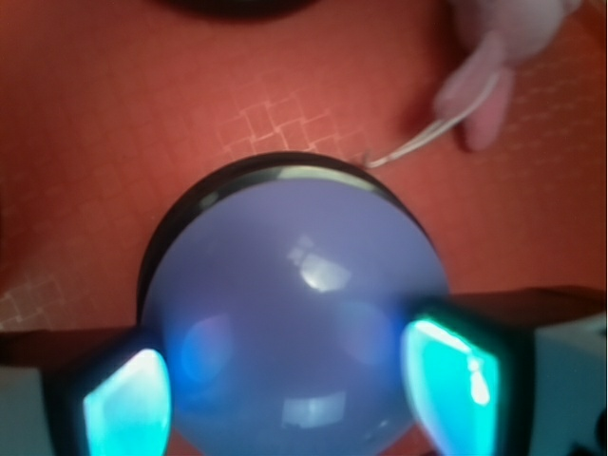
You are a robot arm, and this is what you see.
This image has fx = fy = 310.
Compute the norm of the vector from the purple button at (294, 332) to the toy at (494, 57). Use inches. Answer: 3.4 in
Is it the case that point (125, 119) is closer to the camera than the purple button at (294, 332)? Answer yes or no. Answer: no
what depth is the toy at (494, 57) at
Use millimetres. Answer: 78 mm
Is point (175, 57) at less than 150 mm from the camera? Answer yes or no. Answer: yes
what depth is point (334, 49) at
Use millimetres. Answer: 95 mm
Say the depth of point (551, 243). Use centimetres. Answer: 10.6 cm
